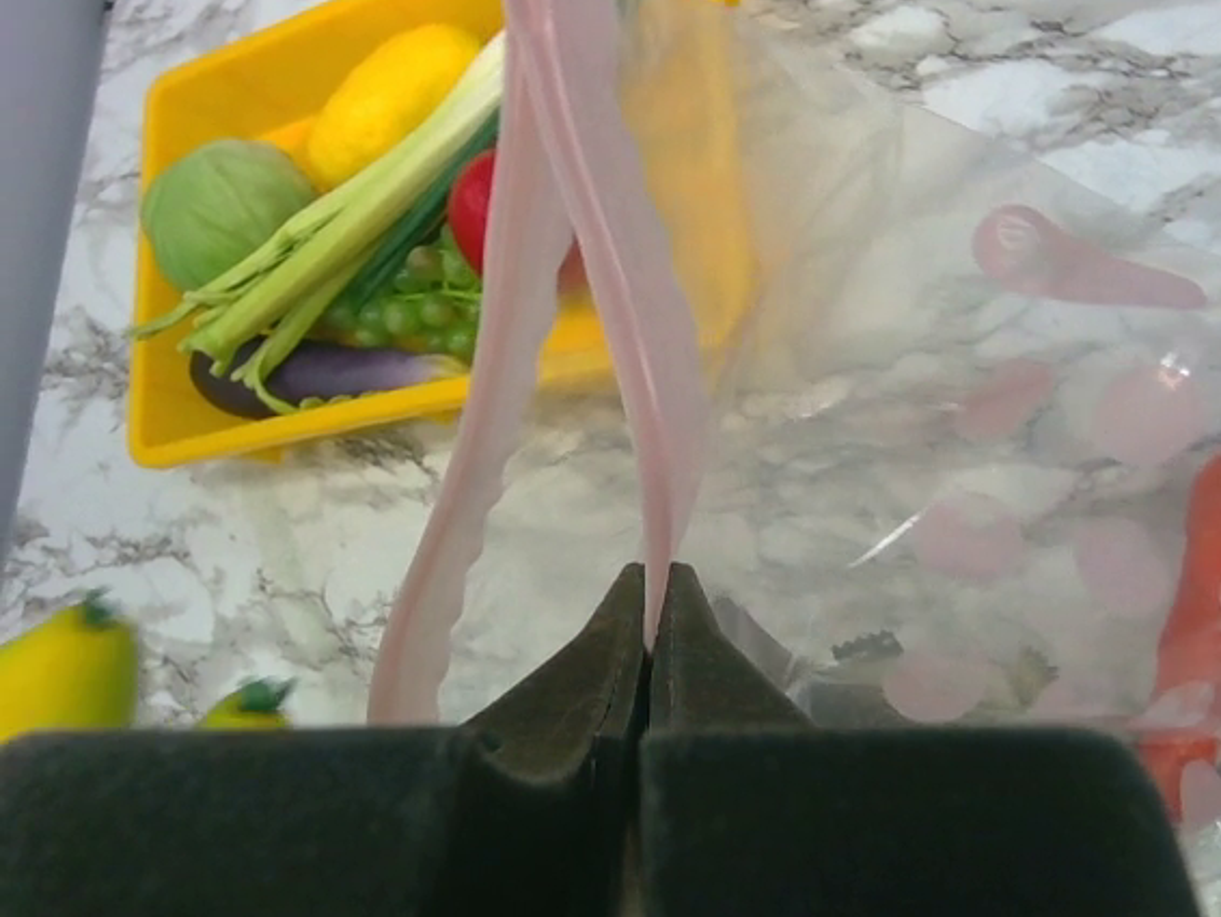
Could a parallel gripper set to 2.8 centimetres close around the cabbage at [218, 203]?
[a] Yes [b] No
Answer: [b]
